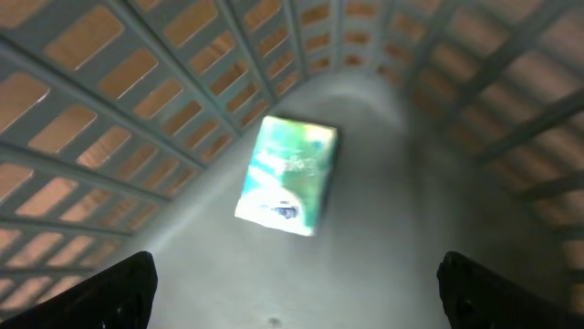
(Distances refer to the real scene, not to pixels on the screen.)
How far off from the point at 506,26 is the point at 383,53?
0.259ft

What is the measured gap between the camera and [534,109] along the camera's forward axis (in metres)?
0.144

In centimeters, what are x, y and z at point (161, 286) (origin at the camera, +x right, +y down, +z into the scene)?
(-9.8, 9.0, 21.7)

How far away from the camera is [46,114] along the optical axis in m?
0.114

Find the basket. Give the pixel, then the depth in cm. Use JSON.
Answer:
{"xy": [401, 219], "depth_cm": 20.5}

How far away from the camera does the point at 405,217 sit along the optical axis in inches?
8.06

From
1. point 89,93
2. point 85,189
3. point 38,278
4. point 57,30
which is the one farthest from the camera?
point 38,278

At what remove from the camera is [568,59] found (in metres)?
0.118

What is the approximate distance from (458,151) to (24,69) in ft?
0.761

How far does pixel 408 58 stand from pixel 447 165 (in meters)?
0.078

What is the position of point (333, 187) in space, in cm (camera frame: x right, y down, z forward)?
(2.8, 1.7, 21.6)

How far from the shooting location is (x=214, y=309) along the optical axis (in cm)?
20.9

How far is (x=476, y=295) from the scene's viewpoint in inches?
2.87

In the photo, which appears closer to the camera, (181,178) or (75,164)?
(75,164)

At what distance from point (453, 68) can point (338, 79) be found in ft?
0.286

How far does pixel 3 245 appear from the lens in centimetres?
14.3

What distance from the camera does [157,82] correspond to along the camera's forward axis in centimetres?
14.0

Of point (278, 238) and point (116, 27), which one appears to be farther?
point (278, 238)
